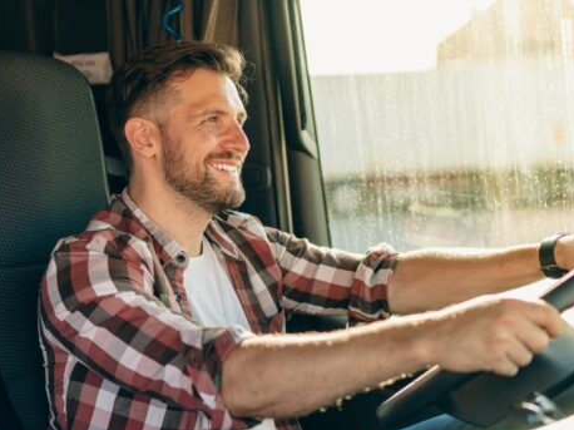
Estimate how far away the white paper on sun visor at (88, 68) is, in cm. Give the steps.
Edge pixels: (54, 57), (110, 57)
Real size ≈ 13.8 cm
Size in pixels = 110 − 54 = 56 px
Focal length ≈ 880 px
Depth = focal length × real size / size in pixels = 880 × 13.8 / 56 = 216.9 cm
